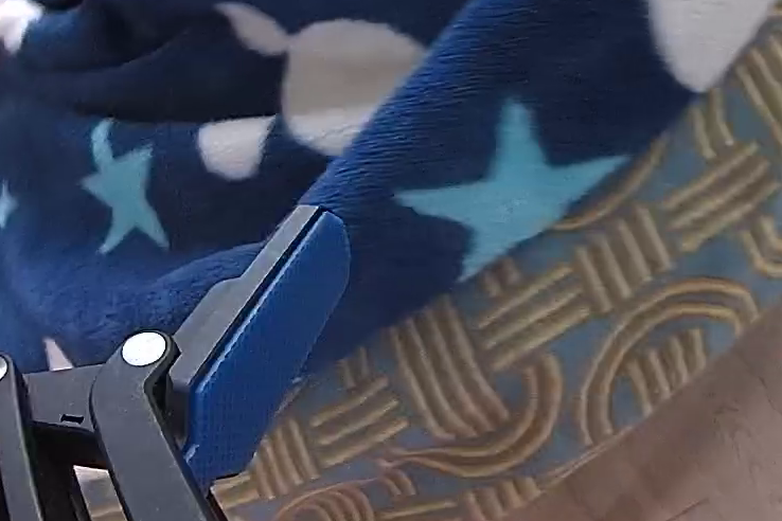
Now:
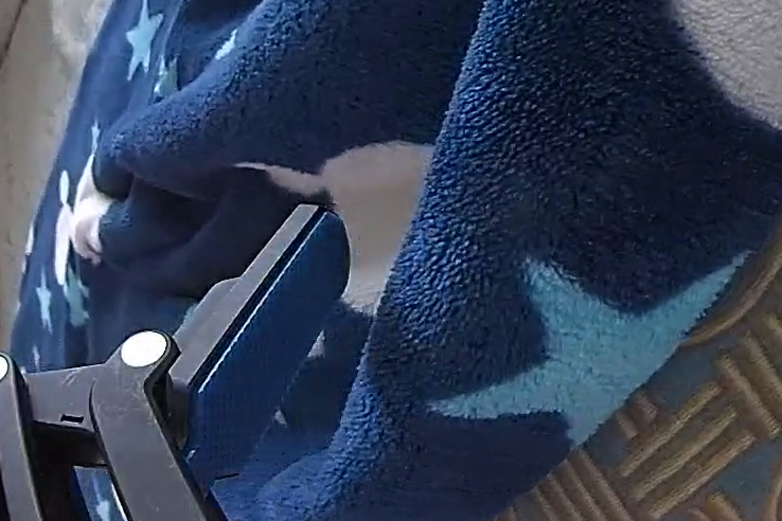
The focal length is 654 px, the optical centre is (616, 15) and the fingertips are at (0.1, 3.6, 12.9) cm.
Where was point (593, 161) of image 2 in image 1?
[568, 51]
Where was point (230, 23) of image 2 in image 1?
out of view
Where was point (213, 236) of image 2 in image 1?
[148, 70]
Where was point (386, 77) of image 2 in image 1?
out of view
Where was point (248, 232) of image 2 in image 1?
[191, 75]
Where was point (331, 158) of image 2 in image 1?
[319, 22]
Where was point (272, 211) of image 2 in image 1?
[225, 60]
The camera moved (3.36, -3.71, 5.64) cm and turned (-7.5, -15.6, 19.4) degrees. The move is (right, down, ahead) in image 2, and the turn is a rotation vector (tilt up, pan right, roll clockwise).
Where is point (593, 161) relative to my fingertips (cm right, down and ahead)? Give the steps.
Same point in image 1: (568, 51)
Lens distortion: small
Without the rotation = (568, 51) rotated by (7.5, 15.6, -19.4) degrees = (745, -50)
Parallax in y = -50 - 161 = -211 px
Pixels from centre = -50 - 15 = -65 px
Depth = (focal length × move down - pixels from centre × move ahead) / parallax = (654 × (-3.71) - (-65) × 5.64) / (-211) = (-2426.34 - (-366.6)) / (-211) = -2059.74 / (-211) = 9.8 cm
Right of the camera = (x - centre x) × depth / focal length = (593 - 616) × 9.8 / 654 = -0.3 cm
Down from the camera = (y - centre y) × depth / focal length = (161 - 15) × 9.8 / 654 = 2.2 cm
Offset = (right, down, depth) - fingertips = (-0.3, 2.2, 9.8) - (0.1, 3.6, 12.9) = (-0.4, -1.4, -3.1) cm
Between the fingers? no
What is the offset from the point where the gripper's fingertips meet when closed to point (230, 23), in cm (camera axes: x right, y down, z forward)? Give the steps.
Same point in image 1: out of view, so can't triangulate
Depth ≈ 19.7 cm
Right of the camera ≈ -13.3 cm
Down from the camera ≈ 0.3 cm
Offset = (right, down, depth) - fingertips = (-13.3, 0.3, 19.7) - (0.1, 3.6, 12.9) = (-13.4, -3.3, 6.8) cm
Between the fingers? no
